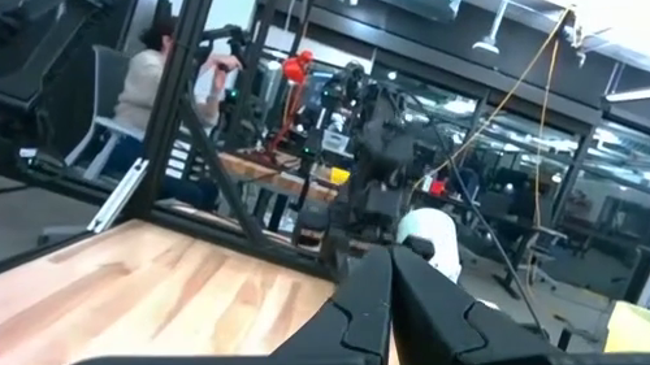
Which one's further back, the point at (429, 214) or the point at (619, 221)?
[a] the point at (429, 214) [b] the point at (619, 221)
b
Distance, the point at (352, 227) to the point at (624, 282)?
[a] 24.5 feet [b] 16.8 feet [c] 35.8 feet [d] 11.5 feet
b
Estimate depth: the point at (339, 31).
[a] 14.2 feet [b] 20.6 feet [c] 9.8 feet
a
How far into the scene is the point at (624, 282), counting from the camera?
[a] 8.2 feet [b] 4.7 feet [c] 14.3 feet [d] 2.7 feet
c
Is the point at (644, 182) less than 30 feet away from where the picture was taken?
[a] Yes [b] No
a
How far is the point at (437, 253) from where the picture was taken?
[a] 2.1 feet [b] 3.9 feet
a
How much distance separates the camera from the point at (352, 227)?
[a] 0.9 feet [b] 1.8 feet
b
